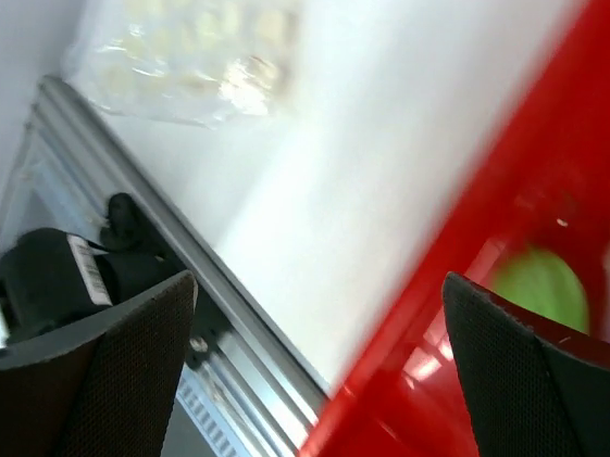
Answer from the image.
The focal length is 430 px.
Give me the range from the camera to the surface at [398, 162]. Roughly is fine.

The depth is 12 inches.

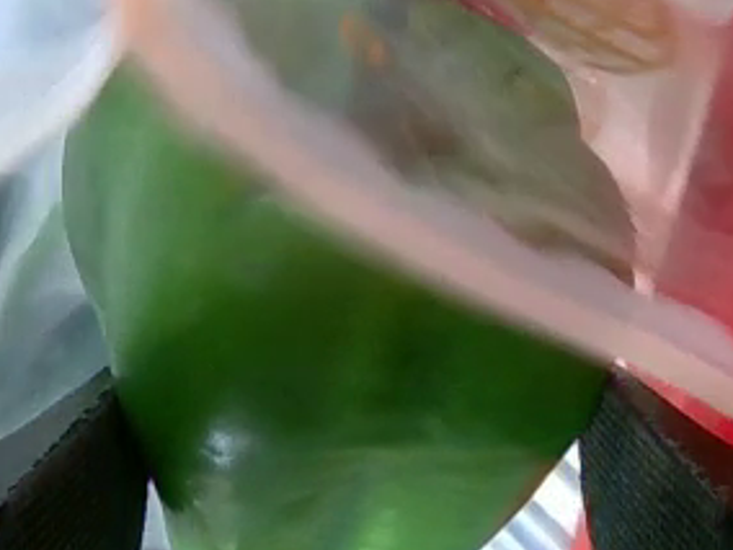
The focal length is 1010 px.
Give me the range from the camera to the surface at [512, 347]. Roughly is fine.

The depth is 5 inches.

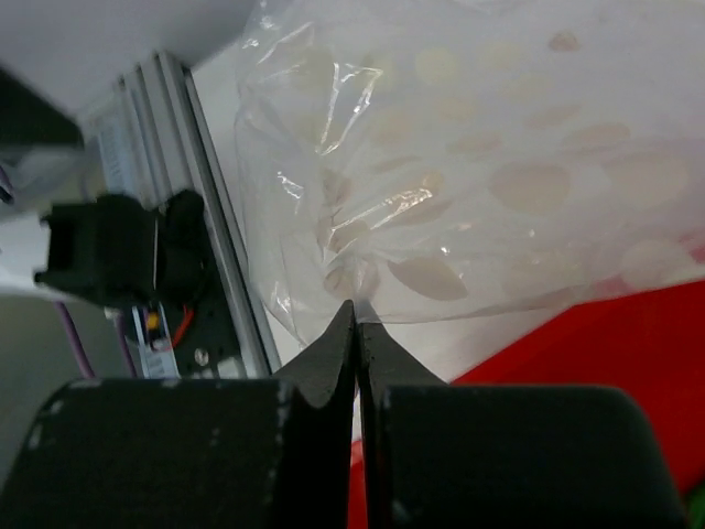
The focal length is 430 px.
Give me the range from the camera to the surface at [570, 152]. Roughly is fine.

The depth is 13 inches.

